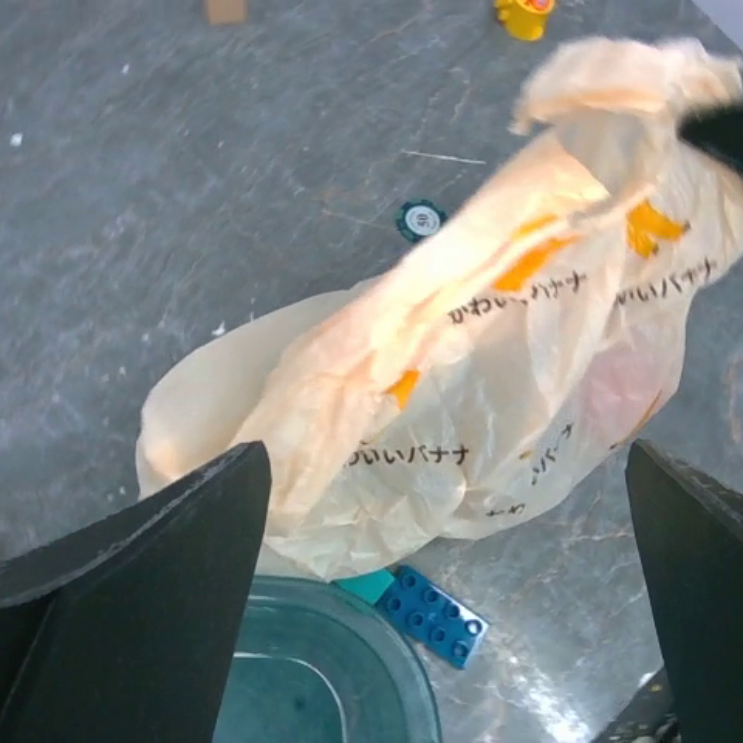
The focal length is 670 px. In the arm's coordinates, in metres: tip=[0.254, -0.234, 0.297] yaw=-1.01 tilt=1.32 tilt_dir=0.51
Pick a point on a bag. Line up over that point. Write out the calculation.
Bag: pixel (475, 432)
Where the gripper would land: (351, 598)
Error right in the image ≈ 0.046 m
Error up in the image ≈ 0.064 m
Image right, in the arm's axes = (cos(yaw), sin(yaw)) = (cos(-1.01), sin(-1.01)) = (0.532, -0.847)
Image up, in the arm's axes = (-sin(yaw), cos(yaw)) = (0.847, 0.532)
Move = error right · image right + error up · image up = 0.046 · (0.532, -0.847) + 0.064 · (0.847, 0.532) = (0.079, -0.005) m
Target = tip + move = (0.254, -0.234) + (0.079, -0.005) = (0.333, -0.239) m
Length of the move = √(0.079² + (-0.005)²) = 0.079 m
Lined up already (within 0.02 m)? 0.079 ≥ 0.02, so no
